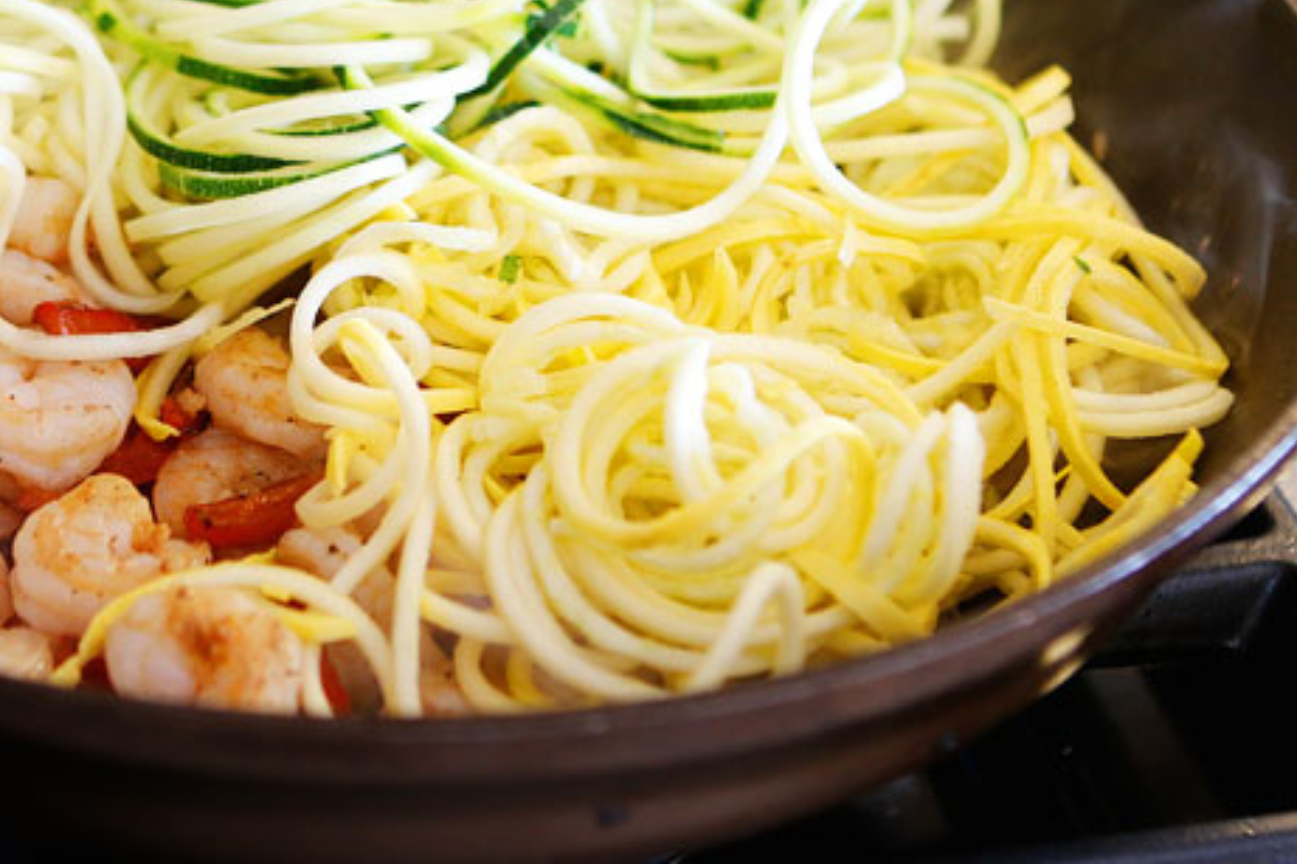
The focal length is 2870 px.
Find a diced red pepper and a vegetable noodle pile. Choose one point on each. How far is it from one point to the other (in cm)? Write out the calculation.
Diced red pepper: pixel (248, 516), depth ≈ 41.6 cm
Vegetable noodle pile: pixel (440, 173), depth ≈ 44.4 cm
Gap in the image plane ≈ 5.7 cm
Depth gap = 44.4 - 41.6 = 2.8 cm
Distance = √(gap in the image plane² + depth gap²) = √(5.7² + 2.8²) = 6.4 cm
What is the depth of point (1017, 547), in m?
0.399
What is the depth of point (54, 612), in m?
0.398
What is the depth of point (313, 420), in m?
0.413
